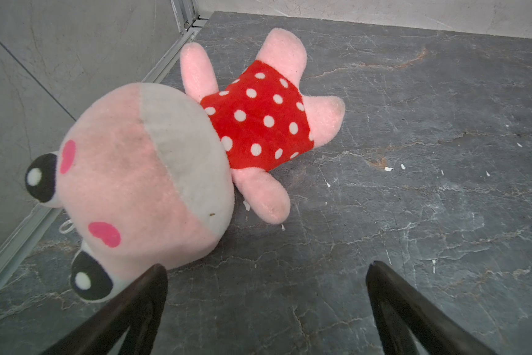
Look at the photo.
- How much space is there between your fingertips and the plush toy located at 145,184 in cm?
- 7.4 centimeters.
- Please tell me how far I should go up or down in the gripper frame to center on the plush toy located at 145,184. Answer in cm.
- 3.2 centimeters up.
